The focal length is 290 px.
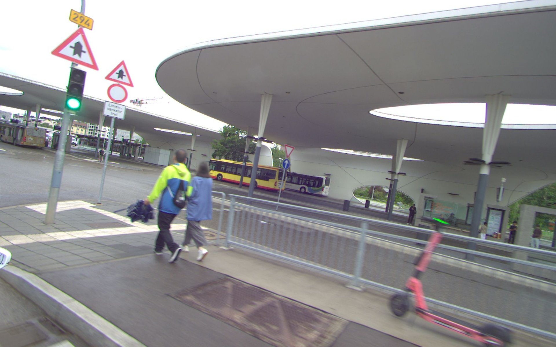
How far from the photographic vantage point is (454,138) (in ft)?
68.6

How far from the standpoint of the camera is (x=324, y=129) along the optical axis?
82.5 feet

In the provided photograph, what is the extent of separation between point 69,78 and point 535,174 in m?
37.4

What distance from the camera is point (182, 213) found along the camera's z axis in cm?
446

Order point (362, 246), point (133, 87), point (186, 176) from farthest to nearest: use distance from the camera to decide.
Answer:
point (362, 246), point (133, 87), point (186, 176)

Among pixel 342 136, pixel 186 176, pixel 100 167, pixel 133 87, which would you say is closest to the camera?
pixel 186 176

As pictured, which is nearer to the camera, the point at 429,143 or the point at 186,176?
the point at 186,176

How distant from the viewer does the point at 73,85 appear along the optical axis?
18.5 ft

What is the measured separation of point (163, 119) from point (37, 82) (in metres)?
14.4

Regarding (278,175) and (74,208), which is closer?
(74,208)

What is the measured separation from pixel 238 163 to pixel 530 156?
31.2 meters

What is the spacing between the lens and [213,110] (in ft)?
83.9

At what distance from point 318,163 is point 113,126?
152 ft

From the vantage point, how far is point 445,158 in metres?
28.3

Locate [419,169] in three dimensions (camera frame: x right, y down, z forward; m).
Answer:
(19.99, -1.55, 40.73)

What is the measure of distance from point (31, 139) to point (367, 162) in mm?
49162

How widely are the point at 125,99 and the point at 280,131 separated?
851 inches

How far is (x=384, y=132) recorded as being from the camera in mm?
22610

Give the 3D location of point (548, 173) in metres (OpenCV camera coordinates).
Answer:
(25.28, -0.67, 26.84)

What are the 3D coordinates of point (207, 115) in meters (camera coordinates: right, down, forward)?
(-7.27, -6.44, 29.02)

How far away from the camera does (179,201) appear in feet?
14.1

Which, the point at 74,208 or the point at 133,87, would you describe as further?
the point at 133,87

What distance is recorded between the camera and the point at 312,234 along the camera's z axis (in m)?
11.7
